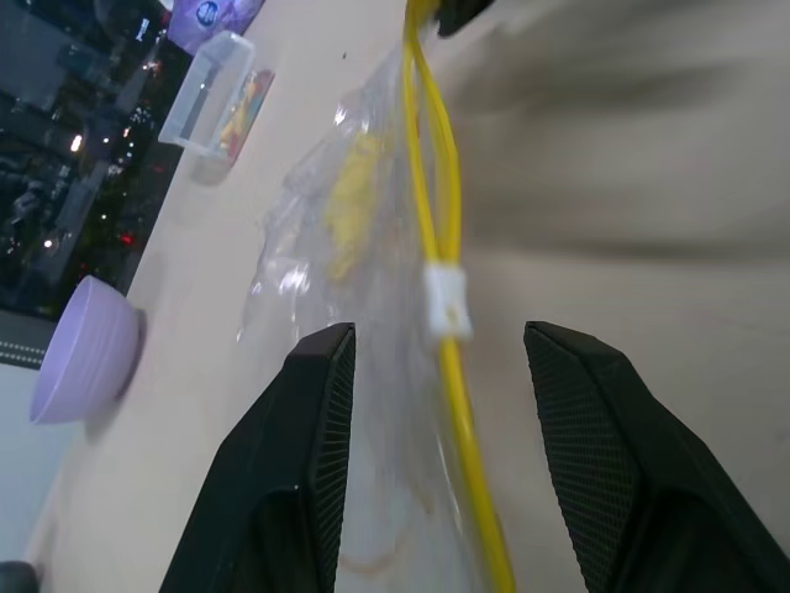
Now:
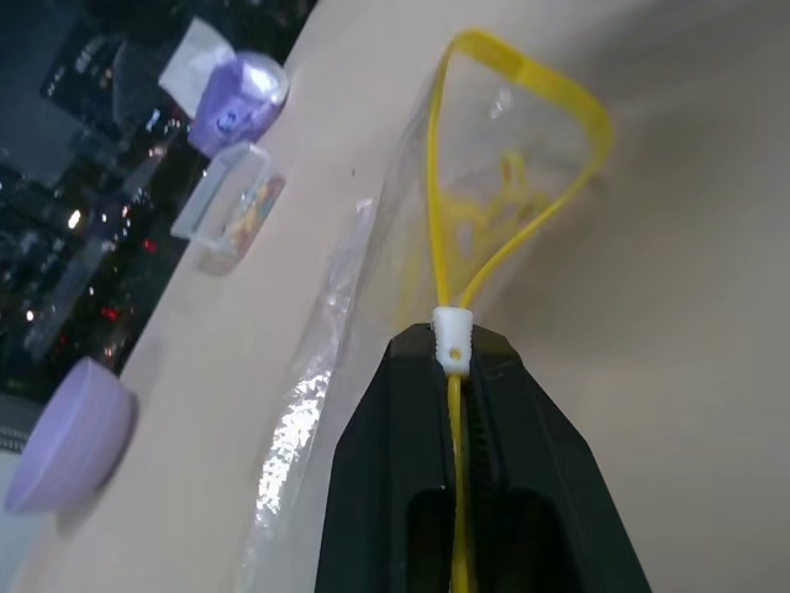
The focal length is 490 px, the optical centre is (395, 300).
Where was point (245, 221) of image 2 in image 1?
[234, 123]
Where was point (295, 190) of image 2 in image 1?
[284, 84]
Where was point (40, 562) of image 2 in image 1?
[75, 467]
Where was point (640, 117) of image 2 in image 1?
out of view
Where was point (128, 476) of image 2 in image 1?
[141, 387]
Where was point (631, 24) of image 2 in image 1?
out of view
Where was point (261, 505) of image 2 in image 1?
hidden
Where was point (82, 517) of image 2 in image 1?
[105, 426]
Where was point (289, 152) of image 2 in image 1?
[278, 45]
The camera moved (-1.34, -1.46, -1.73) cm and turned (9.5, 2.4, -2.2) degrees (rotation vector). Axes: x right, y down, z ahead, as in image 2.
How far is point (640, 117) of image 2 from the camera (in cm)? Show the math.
Match in image 1: out of view, so can't triangulate
Estimated depth ≈ 17.4 cm
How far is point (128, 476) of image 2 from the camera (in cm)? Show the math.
Match in image 1: (141, 387)
Lens distortion: small
Corrected for the turn = (141, 387) rotated by (-9.5, -2.4, 2.2) degrees = (97, 466)
Disparity in x = 97 − 128 = -31 px
Pixels from centre = 97 − 395 = -298 px
Depth = (focal length × move right − pixels from centre × move ahead) / disparity = (490 × (-1.34) − (-298) × (-1.73)) / (-31) = (-656.6 − 515.54) / (-31) = -1172.14 / (-31) = 37.8 cm
